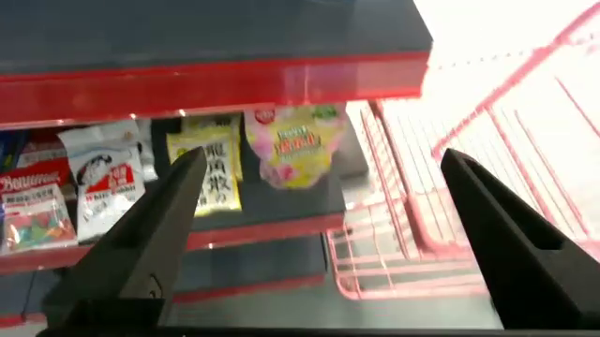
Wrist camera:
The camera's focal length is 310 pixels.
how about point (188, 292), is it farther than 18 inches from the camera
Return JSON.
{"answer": true}
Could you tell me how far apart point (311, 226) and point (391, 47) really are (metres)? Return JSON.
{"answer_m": 0.431}
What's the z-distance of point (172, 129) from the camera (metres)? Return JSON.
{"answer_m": 0.700}
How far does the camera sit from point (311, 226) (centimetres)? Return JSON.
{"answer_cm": 62.8}
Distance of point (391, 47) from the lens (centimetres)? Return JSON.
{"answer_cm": 26.5}
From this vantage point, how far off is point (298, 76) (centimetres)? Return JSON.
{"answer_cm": 27.6}
